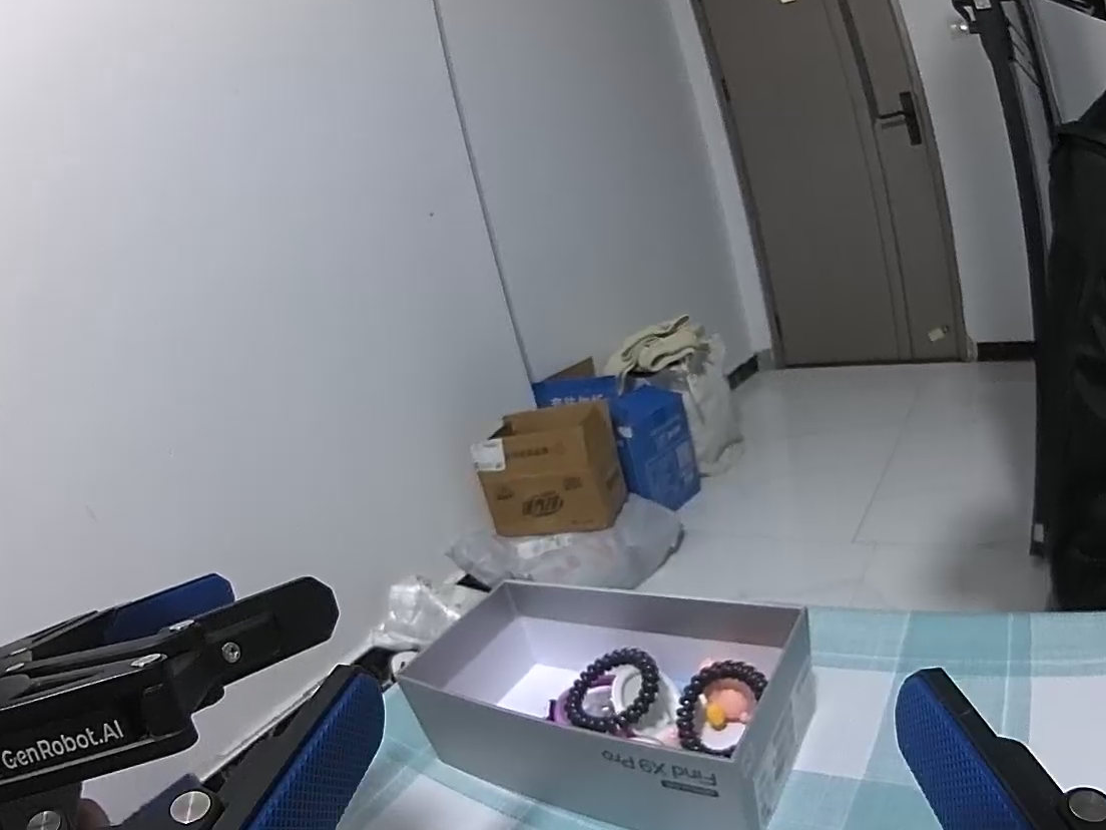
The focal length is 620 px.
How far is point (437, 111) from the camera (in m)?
1.16
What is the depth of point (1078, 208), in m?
0.33
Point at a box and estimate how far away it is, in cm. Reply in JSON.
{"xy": [633, 784], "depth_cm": 22.3}
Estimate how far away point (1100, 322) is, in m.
0.33
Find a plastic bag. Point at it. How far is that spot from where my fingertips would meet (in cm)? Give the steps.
Where the fingertips would meet: pixel (647, 662), depth ~ 12.9 cm
Plastic bag: pixel (616, 557), depth ~ 120.0 cm
Ahead = object depth - fingertip depth = 120.0 - 12.9 = 107.1 cm
Right of the fingertips ~ -5.2 cm
Down from the fingertips ~ 9.1 cm
Straight-line distance = sqrt(ahead**2 + right**2 + down**2) = sqrt(107.1**2 + (-5.2)**2 + 9.1**2) = 107.6 cm
